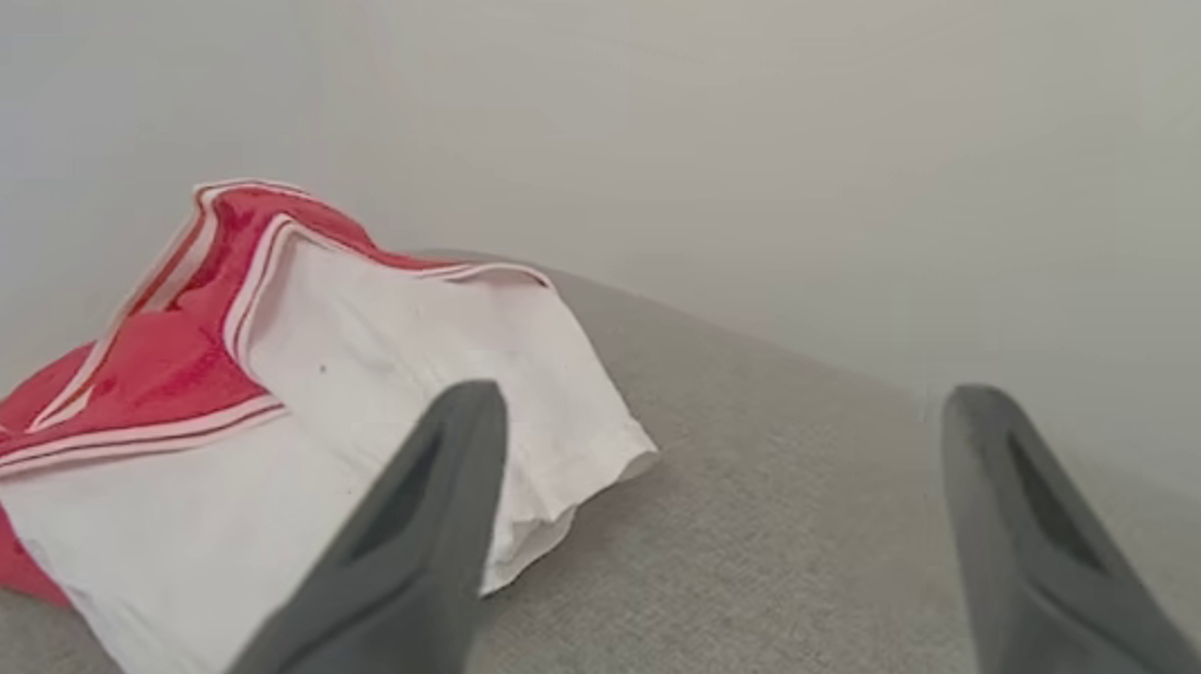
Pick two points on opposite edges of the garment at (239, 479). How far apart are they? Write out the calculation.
Actual span ≈ 16.4 cm
Edges: (79, 610), (503, 265)
Apparent span = √((503 - 79)² + (610 - 265)²) = 547 px
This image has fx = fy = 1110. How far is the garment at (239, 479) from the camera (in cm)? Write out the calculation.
Depth = focal length · actual span / apparent span = 1110 · 16.4 / 547 = 33.3 cm
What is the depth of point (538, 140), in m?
0.774
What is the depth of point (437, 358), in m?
0.341
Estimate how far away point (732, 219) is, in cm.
68.6
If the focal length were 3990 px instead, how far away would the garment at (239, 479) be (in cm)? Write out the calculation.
Depth = focal length · actual span / apparent span = 3990 · 16.4 / 547 = 119.6 cm
